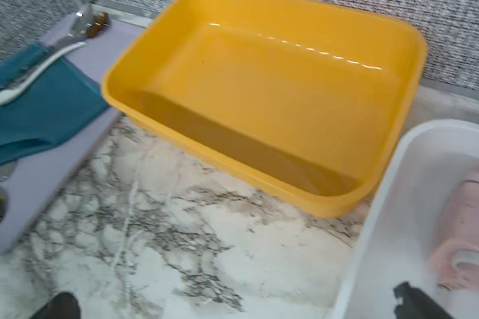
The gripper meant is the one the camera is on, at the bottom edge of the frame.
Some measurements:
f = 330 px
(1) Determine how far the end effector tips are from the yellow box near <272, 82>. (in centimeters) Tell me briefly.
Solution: Approximately 39.2 centimetres.
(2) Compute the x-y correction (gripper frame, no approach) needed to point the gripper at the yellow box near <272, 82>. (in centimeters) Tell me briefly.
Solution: It's 4.8 centimetres right and 6.7 centimetres down.
